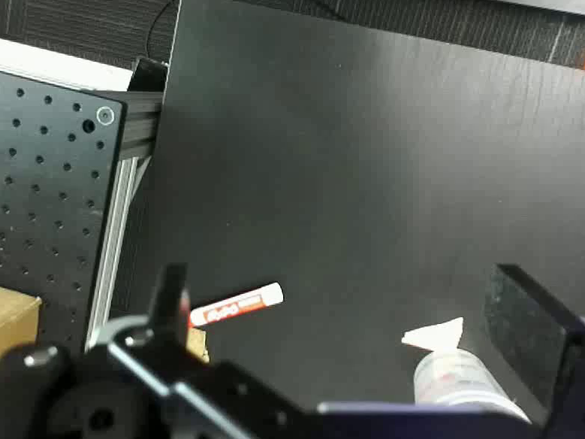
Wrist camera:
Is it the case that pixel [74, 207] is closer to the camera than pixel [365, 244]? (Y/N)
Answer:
Y
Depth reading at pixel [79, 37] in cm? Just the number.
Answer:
125.5
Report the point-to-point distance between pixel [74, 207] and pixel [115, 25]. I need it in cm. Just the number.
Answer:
92.9
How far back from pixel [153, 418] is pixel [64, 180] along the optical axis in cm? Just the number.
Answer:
33.8
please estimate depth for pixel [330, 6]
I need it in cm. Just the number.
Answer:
121.0
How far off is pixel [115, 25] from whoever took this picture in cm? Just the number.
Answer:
124.3
